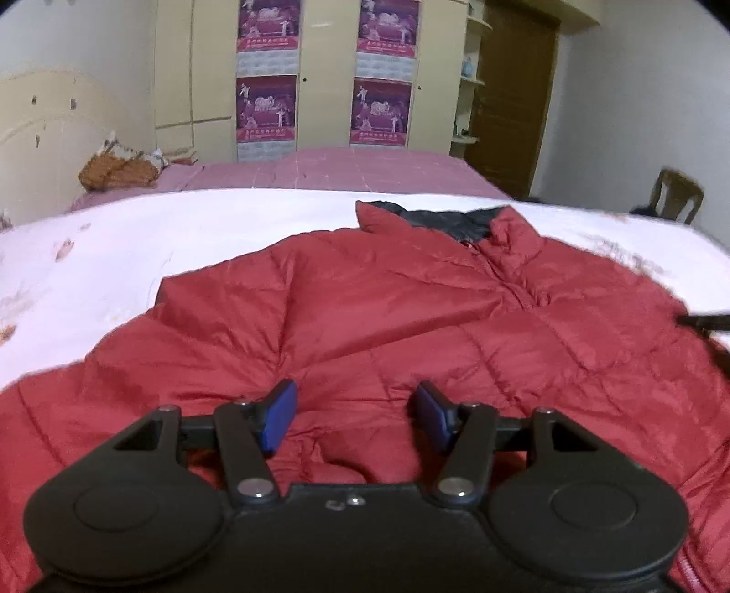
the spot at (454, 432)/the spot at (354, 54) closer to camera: The spot at (454, 432).
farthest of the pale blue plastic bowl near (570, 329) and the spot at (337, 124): No pale blue plastic bowl in view.
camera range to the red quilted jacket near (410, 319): 0.18 m.
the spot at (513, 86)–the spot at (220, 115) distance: 2.39 m.
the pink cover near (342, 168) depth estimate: 1.40 m.
